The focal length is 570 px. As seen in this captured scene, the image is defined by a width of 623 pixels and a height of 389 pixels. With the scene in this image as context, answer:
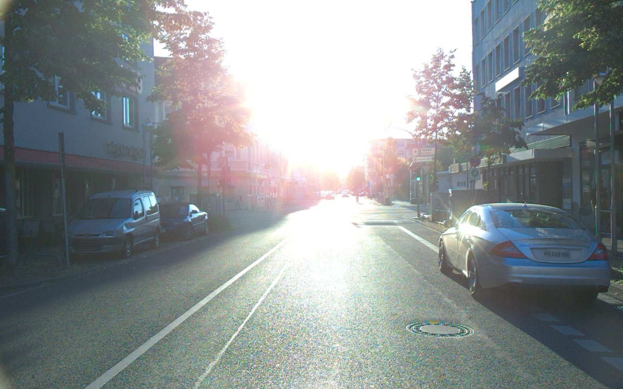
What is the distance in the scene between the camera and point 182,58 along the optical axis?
2726 cm

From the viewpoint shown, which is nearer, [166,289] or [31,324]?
[31,324]

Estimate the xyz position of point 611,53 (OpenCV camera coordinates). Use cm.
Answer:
(481, -216, 898)

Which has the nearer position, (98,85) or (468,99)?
(98,85)

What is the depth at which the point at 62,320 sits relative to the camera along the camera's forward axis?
7306 mm

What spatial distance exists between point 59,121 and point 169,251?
7785 millimetres

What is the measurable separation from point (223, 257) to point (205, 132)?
14.1 metres

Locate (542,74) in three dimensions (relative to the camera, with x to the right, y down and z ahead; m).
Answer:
(4.48, -2.22, 10.87)

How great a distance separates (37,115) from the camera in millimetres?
19466

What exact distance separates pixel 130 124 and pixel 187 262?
17.5m

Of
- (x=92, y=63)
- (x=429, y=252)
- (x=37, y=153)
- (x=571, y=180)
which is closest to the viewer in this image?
(x=92, y=63)

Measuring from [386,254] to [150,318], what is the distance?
8184mm

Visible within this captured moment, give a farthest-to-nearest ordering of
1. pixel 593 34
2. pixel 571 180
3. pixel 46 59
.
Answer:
pixel 571 180
pixel 46 59
pixel 593 34

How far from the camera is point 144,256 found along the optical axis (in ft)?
51.2

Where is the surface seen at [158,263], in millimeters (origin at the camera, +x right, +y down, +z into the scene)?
(-3599, 1560, 13485)

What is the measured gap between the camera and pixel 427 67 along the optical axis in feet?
103

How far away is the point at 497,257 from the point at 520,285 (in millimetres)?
503

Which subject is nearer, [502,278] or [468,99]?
[502,278]

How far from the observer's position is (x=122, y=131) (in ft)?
87.8

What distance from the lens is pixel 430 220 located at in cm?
3011

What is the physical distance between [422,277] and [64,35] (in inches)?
336

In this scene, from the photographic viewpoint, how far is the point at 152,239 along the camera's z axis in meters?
17.3

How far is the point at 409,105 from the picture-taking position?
106 ft
